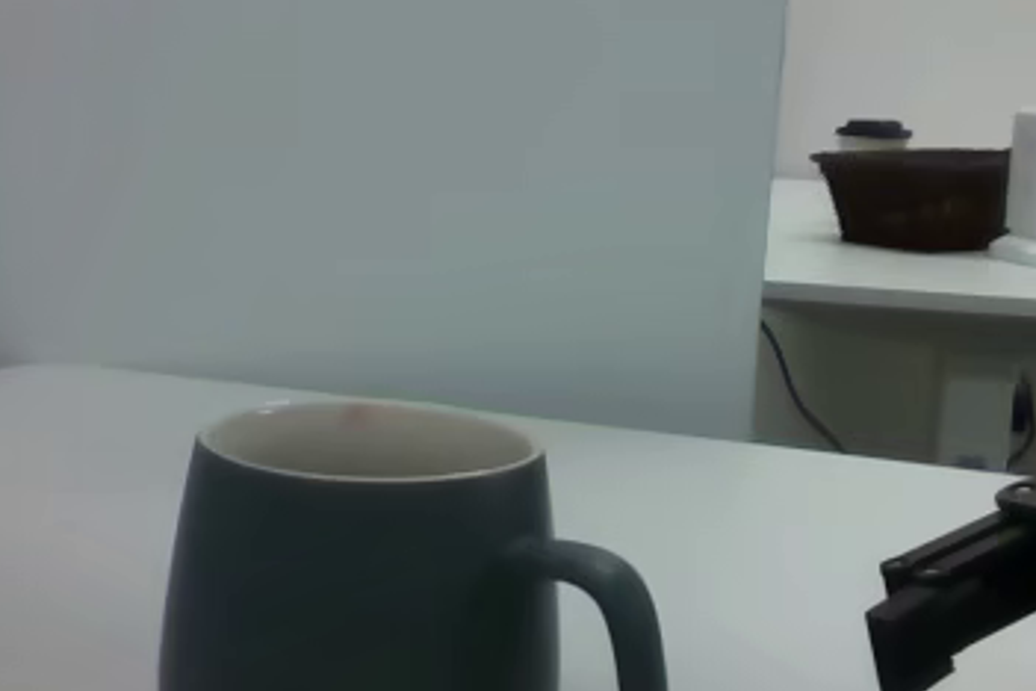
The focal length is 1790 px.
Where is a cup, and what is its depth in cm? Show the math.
Location: (361, 651)
Endpoints: (166, 634), (659, 634)
Span in pixels = 659 - 166 = 493 px
Actual span: about 11.3 cm
Distance = focal length * actual span / span in pixels = 1790 * 11.3 / 493 = 41.0 cm
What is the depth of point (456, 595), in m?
0.388
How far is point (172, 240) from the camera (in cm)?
87.2
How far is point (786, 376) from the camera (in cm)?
225.0
